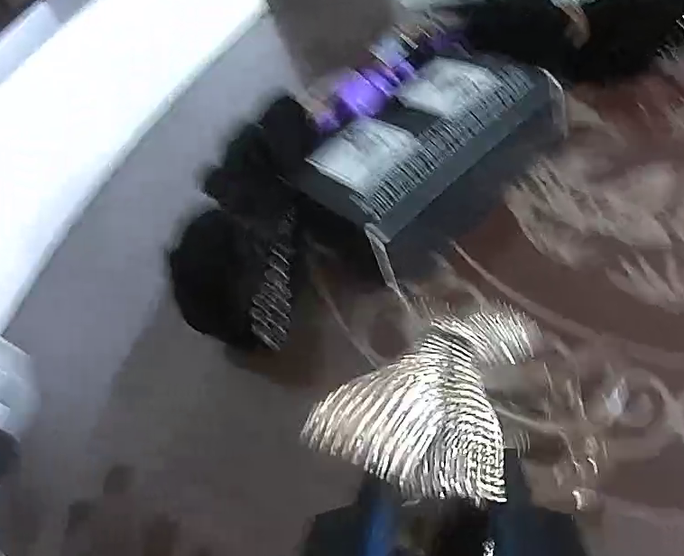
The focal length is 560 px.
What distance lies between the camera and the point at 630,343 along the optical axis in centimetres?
15.1

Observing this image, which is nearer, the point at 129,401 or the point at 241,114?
the point at 129,401

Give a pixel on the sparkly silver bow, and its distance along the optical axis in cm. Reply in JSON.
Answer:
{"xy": [419, 419], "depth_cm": 10.9}

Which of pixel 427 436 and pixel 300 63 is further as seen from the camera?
pixel 300 63

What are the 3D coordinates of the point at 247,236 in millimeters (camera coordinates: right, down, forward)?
(-33, -14, 193)

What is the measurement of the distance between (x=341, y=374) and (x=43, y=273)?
0.221 metres

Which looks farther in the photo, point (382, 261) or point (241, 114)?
point (241, 114)

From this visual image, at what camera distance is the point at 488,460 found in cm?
10.5

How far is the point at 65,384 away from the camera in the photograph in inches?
9.27

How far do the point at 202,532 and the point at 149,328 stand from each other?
0.099m

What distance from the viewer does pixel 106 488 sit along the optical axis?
0.191 m

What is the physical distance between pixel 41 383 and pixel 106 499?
8.7 cm

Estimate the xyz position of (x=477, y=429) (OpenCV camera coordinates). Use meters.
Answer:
(0.028, 0.032, 0.111)

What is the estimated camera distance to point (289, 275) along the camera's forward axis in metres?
0.205

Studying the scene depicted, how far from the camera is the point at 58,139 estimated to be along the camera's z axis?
31.9 centimetres

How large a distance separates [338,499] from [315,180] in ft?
0.352

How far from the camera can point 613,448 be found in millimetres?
135

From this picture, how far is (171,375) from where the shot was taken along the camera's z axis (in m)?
0.213
